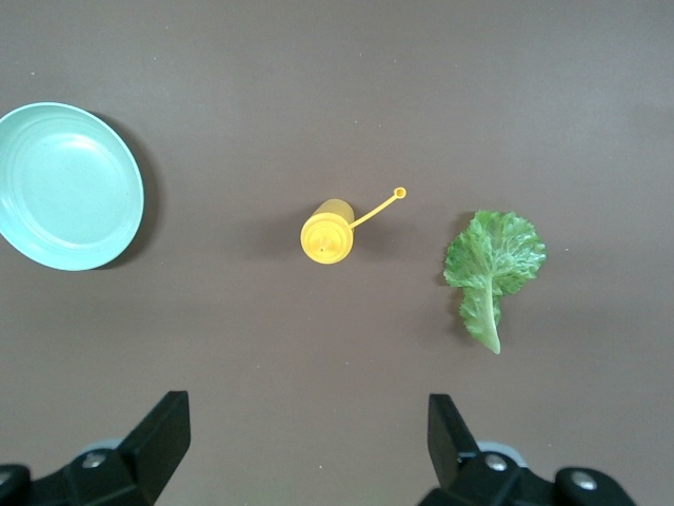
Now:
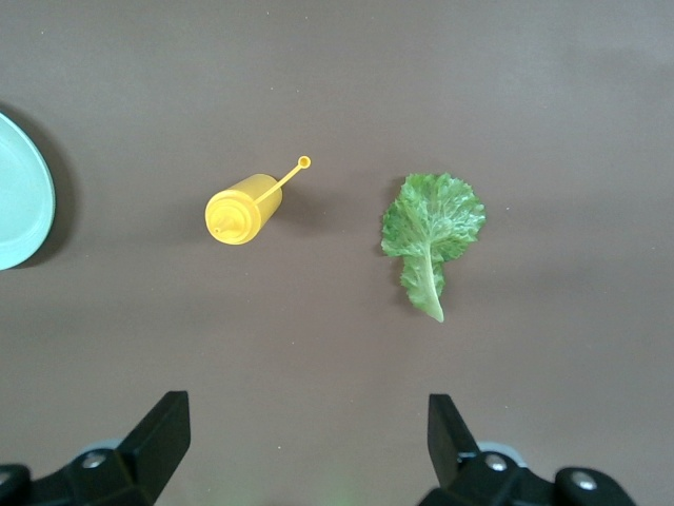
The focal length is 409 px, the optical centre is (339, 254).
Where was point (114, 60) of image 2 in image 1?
[214, 86]
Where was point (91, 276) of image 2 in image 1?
[163, 282]
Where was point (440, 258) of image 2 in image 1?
[499, 292]
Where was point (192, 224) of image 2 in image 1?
[265, 241]
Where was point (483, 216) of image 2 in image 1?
[544, 255]
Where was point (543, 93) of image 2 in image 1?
[610, 144]
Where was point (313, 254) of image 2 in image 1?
[377, 278]
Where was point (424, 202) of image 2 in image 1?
[489, 238]
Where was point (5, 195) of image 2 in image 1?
[97, 201]
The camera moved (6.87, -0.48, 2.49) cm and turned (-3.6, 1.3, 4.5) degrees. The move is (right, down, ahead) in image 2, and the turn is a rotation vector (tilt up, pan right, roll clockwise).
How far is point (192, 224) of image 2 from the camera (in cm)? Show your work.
In image 1: (265, 241)
Lens distortion: small
Without the rotation = (265, 241) rotated by (3.6, -1.3, -4.5) degrees = (253, 221)
Shift in x = 253 − 192 = 61 px
Pixels from centre = 253 − 339 = -86 px
Depth = (focal length × move right − pixels from centre × move ahead) ÷ shift = (409 × 6.87 − (-86) × 2.49) ÷ 61 = (2809.83 − (-214.14)) ÷ 61 = 3023.97 ÷ 61 = 49.6 cm
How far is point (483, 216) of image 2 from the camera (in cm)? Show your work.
In image 1: (544, 255)
Lens distortion: small
Without the rotation = (544, 255) rotated by (3.6, -1.3, -4.5) degrees = (532, 214)
Shift in x = 532 − 483 = 49 px
Pixels from centre = 532 − 339 = 193 px
Depth = (focal length × move right − pixels from centre × move ahead) ÷ shift = (409 × 6.87 − 193 × 2.49) ÷ 49 = (2809.83 − 480.57) ÷ 49 = 2329.26 ÷ 49 = 47.5 cm
